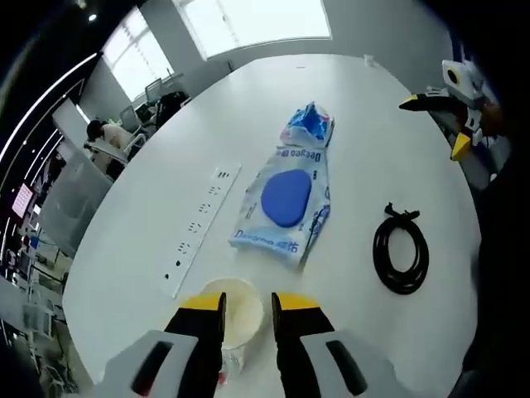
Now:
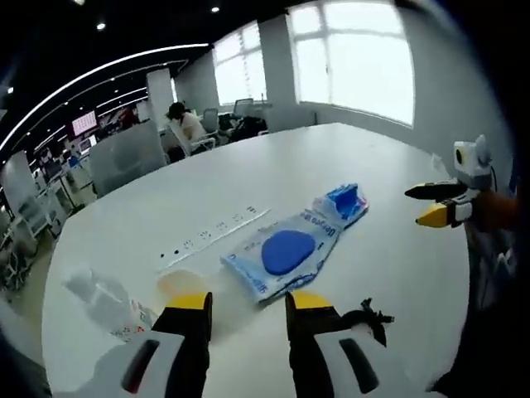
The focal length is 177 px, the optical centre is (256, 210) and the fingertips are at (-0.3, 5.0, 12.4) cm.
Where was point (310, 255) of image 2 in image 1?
[311, 189]
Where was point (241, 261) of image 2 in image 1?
[252, 232]
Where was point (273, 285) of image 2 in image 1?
[300, 238]
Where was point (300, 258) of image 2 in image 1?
[305, 196]
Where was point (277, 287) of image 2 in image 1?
[305, 237]
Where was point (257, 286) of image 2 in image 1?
[285, 248]
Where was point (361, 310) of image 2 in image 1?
[390, 217]
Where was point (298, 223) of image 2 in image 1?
[279, 163]
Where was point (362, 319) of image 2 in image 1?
[395, 225]
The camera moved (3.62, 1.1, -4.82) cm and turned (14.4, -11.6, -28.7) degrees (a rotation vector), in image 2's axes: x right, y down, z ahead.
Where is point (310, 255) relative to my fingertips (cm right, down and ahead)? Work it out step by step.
In image 1: (311, 189)
Lens distortion: small
With the camera's turn undone = (311, 189) rotated by (-14.4, 11.6, 28.7) degrees = (346, 274)
Disparity in x = 346 - 310 = 36 px
Pixels from centre = 346 - 256 = 90 px
Depth = (focal length * move right - pixels from centre * move ahead) / disparity = (177 * 3.62 - 90 * (-4.82)) / 36 = (640.74 - (-433.8)) / 36 = 1074.54 / 36 = 29.8 cm
Right of the camera: about 9.6 cm
Down from the camera: about 8.1 cm
From the fingertips = (right, down, depth) - fingertips = (9.6, 8.1, 29.8) - (-0.3, 5.0, 12.4) = (9.9, 3.1, 17.4) cm
Would the fingertips close on that exact spot? no
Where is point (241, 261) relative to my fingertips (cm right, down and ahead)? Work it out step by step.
In image 1: (252, 232)
Lens distortion: small
With the camera's turn undone = (252, 232) rotated by (-14.4, 11.6, 28.7) degrees = (265, 282)
Disparity in x = 265 - 241 = 24 px
Pixels from centre = 265 - 256 = 9 px
Depth = (focal length * move right - pixels from centre * move ahead) / disparity = (177 * 3.62 - 9 * (-4.82)) / 24 = (640.74 - (-43.38)) / 24 = 684.12 / 24 = 28.5 cm
Right of the camera: about -2.5 cm
Down from the camera: about 8.5 cm
From the fingertips = (right, down, depth) - fingertips = (-2.5, 8.5, 28.5) - (-0.3, 5.0, 12.4) = (-2.2, 3.5, 16.1) cm
Would the fingertips close on that exact spot? no
